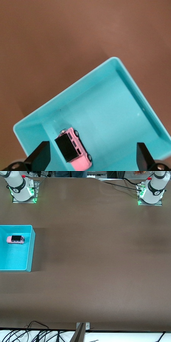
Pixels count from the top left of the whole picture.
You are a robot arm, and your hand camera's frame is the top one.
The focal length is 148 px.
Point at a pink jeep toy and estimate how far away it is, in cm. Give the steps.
Location: (74, 150)
Endpoints: (62, 130), (85, 170)
Apparent size = sqrt((85 - 62)^2 + (170 - 130)^2) = 46 px
True size ≈ 12.4 cm
Distance = focal length * true size / apparent size = 148 * 12.4 / 46 = 39.9 cm
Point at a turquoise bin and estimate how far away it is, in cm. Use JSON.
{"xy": [141, 110], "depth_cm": 39.8}
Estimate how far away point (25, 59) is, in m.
0.47
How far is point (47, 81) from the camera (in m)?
0.46
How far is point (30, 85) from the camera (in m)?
0.47
